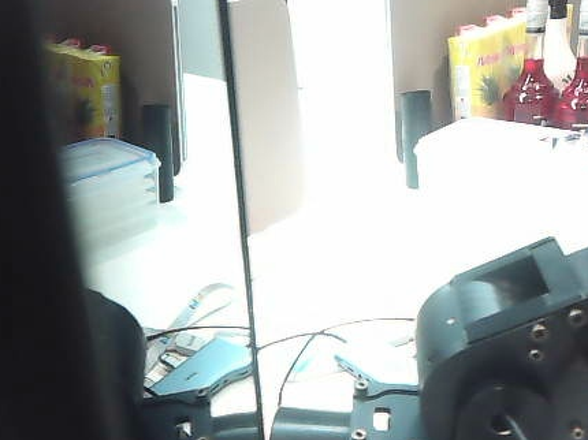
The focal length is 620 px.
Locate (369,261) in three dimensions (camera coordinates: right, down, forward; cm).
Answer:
(10.5, 5.8, 86.1)

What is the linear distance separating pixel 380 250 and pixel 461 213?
0.438 feet

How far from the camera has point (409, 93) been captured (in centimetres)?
106.4

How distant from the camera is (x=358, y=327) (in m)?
0.718

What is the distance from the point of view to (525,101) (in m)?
1.071

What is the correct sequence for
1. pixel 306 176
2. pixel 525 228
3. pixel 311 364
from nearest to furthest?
pixel 311 364 → pixel 525 228 → pixel 306 176

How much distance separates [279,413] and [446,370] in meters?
0.081

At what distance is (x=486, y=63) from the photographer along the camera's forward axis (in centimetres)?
107.8

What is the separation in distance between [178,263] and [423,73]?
1.807 feet

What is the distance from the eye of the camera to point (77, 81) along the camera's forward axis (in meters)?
0.722

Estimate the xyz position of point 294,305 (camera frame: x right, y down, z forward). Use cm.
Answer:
(0.1, 10.8, 78.0)

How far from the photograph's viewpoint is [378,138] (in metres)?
1.368

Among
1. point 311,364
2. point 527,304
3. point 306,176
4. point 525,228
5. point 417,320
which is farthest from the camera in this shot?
point 306,176

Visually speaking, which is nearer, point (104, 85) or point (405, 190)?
point (104, 85)

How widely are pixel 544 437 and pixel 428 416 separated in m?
0.040

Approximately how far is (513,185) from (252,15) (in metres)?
0.416

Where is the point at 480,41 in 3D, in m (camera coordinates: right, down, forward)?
(0.312, -0.298, 1.058)

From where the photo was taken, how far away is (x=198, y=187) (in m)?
0.832

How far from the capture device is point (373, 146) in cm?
132.1

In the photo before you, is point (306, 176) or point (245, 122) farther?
point (306, 176)

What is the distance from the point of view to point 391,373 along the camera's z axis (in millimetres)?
607

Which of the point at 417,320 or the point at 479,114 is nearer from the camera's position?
the point at 417,320

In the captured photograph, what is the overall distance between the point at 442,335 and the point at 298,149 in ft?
2.508
